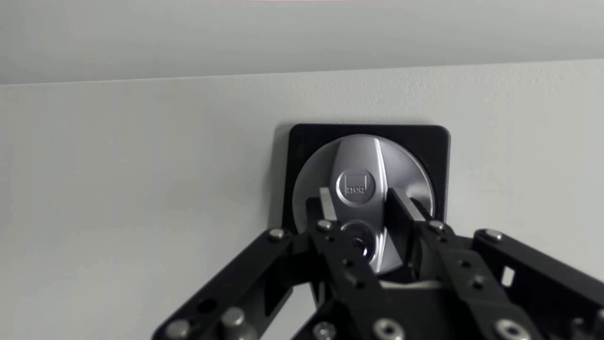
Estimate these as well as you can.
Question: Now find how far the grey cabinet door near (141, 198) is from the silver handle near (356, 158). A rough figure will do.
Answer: 8 inches

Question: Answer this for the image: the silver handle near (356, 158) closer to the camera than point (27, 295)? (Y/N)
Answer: Y

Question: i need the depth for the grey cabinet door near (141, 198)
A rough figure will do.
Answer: 11 inches

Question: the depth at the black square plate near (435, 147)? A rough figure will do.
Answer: 8 inches

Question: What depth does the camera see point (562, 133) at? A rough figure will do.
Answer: 8 inches

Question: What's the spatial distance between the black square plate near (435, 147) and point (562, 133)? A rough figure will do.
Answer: 3 inches

